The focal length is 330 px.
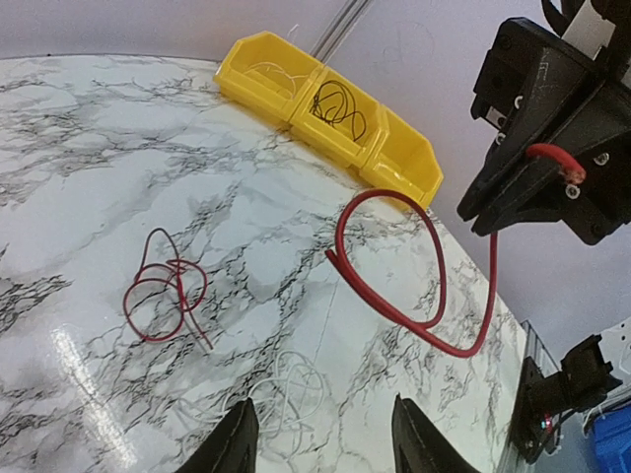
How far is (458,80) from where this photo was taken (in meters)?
0.541

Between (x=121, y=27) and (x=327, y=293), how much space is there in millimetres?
453

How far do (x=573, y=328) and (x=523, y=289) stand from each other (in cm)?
14.4

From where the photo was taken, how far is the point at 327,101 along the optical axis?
0.541 m

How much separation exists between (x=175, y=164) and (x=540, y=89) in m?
0.301

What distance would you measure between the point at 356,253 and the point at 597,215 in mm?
274

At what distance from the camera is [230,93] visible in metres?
0.417

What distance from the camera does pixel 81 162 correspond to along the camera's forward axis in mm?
232

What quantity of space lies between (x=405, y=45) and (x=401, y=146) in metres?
0.219

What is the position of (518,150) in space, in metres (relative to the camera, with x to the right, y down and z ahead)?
(0.059, -0.028, 0.085)

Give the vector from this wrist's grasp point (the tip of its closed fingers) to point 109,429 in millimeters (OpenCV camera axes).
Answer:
(-121, 53, 49)

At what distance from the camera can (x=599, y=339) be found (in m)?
0.320

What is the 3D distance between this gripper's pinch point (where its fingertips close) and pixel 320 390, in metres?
0.160

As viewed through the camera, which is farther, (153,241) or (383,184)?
(383,184)

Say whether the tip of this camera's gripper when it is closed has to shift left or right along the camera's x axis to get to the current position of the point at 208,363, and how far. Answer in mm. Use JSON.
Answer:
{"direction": "left", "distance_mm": 77}

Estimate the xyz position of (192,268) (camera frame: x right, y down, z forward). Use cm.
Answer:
(-10.0, 2.0, 24.4)

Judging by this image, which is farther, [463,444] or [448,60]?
[448,60]

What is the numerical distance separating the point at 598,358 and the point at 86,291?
54.4cm

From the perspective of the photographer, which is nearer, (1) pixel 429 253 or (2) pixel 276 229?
(2) pixel 276 229

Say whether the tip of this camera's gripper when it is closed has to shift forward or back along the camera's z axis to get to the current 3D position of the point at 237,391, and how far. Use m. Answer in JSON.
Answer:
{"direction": "forward", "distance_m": 0.111}

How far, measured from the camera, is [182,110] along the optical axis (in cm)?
35.2

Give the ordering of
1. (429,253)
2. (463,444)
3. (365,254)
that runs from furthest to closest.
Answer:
(429,253), (365,254), (463,444)

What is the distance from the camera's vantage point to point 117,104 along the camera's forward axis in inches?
11.61

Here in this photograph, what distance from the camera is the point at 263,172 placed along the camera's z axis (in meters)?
0.368

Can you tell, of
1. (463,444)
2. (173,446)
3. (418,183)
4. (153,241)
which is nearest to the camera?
(173,446)

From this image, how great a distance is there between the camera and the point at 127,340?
0.181 metres

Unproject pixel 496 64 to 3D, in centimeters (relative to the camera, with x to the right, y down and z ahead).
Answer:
(8.3, -8.5, 12.8)
